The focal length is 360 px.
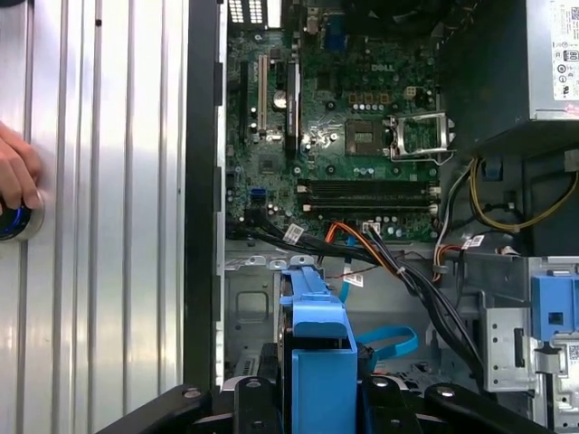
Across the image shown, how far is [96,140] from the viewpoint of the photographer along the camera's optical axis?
42.3 cm

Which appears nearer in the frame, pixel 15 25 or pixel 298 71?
pixel 298 71

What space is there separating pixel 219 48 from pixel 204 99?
0.040m

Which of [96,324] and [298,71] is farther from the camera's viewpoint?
[96,324]

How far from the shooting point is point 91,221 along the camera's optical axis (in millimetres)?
418

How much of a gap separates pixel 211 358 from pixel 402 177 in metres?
0.287

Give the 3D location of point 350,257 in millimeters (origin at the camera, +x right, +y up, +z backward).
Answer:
(62, -36, -354)

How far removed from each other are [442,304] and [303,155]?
211 mm

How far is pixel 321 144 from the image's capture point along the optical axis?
16.16 inches

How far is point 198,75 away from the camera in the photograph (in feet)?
0.818

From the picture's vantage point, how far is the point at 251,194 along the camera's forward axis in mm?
398

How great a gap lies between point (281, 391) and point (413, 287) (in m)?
0.256

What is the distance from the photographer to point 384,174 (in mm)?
411

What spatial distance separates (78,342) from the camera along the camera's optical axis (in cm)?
41.0

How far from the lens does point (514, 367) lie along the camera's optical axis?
0.854ft

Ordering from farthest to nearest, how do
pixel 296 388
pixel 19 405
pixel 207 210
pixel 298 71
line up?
pixel 19 405
pixel 298 71
pixel 207 210
pixel 296 388

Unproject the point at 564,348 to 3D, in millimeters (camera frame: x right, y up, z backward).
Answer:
(204, -94, -262)

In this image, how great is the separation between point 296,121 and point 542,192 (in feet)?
0.935

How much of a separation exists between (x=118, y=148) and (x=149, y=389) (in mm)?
283

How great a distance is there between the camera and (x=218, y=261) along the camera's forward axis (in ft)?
0.823

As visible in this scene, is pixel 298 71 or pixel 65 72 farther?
pixel 65 72

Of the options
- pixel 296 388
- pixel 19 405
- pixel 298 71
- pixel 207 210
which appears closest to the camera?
pixel 296 388

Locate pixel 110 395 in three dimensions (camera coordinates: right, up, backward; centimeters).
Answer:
(-20.3, -20.1, -40.9)
